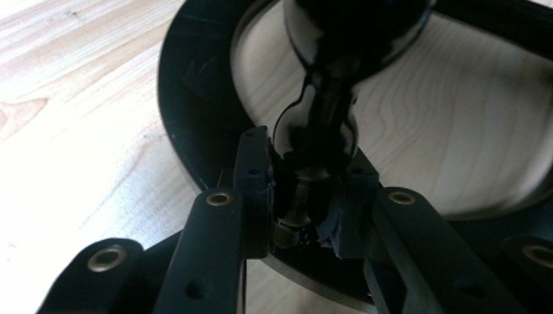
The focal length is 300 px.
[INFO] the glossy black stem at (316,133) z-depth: 8.2 centimeters.
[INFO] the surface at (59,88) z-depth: 16.5 centimeters.
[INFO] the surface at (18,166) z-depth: 14.0 centimeters.
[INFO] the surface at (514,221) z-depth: 12.1 centimeters.
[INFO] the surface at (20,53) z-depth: 17.7 centimeters.
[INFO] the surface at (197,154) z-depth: 12.8 centimeters.
